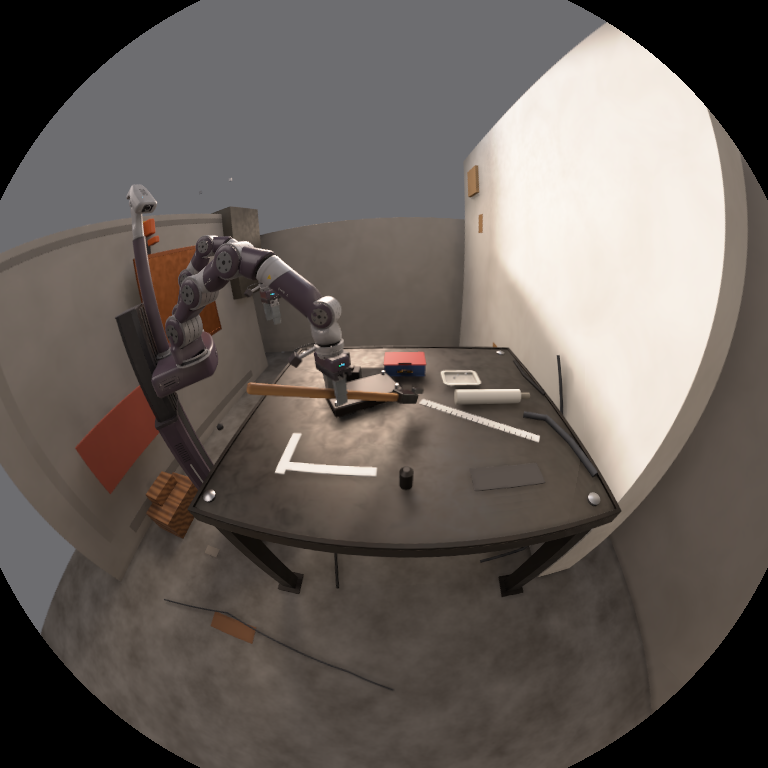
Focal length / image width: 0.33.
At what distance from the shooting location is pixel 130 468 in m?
1.033

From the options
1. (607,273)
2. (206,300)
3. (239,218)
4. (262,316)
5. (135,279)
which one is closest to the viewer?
(206,300)

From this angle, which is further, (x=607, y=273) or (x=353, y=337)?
(x=353, y=337)

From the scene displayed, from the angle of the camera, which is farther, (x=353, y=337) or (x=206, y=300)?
(x=353, y=337)

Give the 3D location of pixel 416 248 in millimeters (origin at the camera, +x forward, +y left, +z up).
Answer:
(2721, -383, 1598)

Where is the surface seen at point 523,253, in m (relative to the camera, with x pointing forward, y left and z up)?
(1.216, -0.819, 0.766)

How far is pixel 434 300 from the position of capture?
3042 mm

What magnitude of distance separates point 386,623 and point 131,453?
1.692 m

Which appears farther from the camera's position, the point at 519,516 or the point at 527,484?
the point at 527,484

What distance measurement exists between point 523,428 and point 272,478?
0.828 metres

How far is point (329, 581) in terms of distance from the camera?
1006 mm

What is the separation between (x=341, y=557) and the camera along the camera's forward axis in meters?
1.131

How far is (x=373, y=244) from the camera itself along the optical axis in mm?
2726

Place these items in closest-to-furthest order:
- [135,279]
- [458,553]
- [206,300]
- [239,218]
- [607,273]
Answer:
[458,553] < [206,300] < [607,273] < [135,279] < [239,218]

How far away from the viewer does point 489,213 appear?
1.620 metres

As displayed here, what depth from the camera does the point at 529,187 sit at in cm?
95.4

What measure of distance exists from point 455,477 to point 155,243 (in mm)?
2202

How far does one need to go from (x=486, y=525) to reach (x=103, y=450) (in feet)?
5.925

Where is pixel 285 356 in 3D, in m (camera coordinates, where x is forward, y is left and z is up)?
(3.376, 1.370, 0.383)

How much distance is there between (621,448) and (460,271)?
9.060 feet

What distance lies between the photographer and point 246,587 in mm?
911

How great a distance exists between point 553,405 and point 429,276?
8.040 feet

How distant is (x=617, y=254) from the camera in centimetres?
51.5
